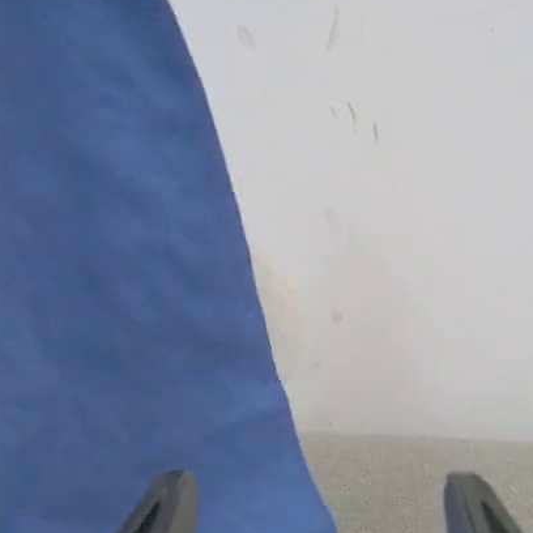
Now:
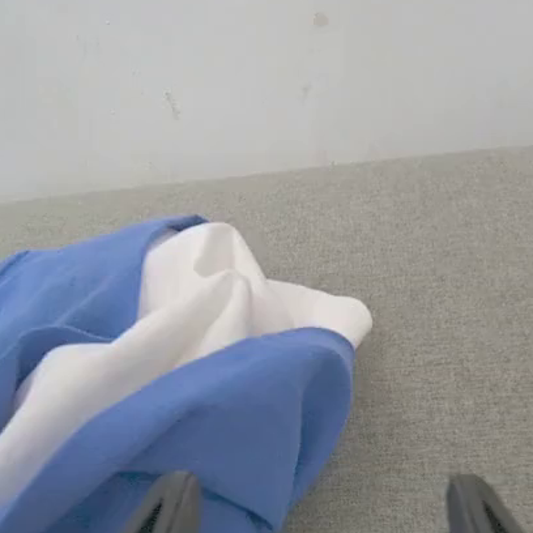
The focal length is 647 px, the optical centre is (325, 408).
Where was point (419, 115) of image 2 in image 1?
[409, 397]
